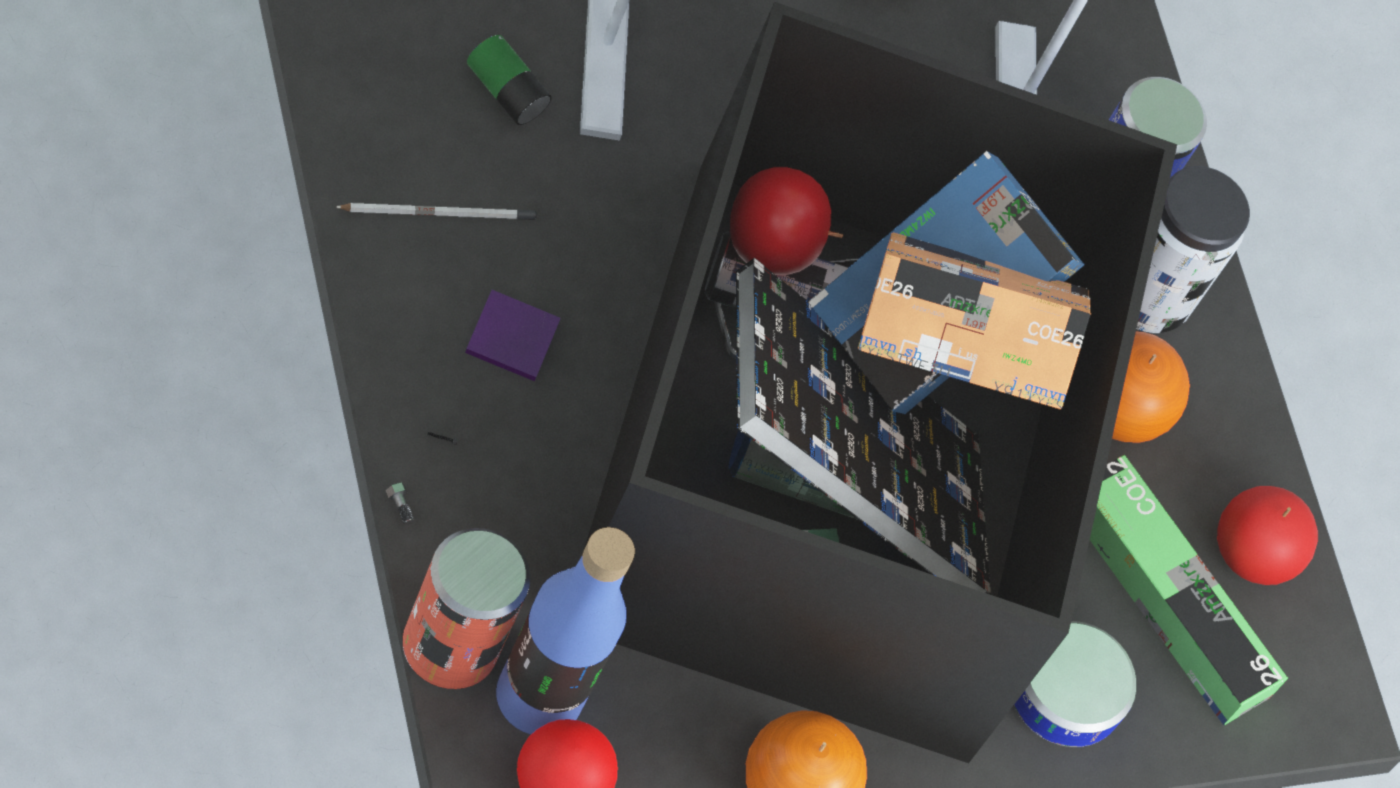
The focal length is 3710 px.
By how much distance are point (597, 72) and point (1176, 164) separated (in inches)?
17.12

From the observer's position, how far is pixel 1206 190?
2691mm

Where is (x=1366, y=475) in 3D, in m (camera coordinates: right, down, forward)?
(0.646, 0.079, 3.599)

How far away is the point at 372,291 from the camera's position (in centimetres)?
264.6

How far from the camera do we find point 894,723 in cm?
255.7

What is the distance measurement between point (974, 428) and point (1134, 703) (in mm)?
234

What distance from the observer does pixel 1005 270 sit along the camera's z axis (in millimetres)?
2516

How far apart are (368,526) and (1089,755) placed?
0.530 m

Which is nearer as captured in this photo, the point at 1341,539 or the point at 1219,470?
the point at 1219,470

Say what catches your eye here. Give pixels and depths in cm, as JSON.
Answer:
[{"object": "ball", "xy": [567, 757], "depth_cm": 243.8}, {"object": "pencil", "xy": [440, 211], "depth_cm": 268.3}]

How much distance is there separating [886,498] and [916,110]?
29.9 cm

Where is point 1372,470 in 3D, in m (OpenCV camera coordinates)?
(0.653, 0.074, 3.603)

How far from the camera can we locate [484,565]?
7.963 ft

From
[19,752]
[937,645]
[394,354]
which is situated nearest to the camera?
[937,645]

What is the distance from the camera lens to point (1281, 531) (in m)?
2.653

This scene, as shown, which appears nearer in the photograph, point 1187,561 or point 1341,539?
point 1187,561

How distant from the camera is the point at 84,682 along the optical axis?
3.188 m

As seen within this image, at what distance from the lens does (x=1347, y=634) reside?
270.2cm
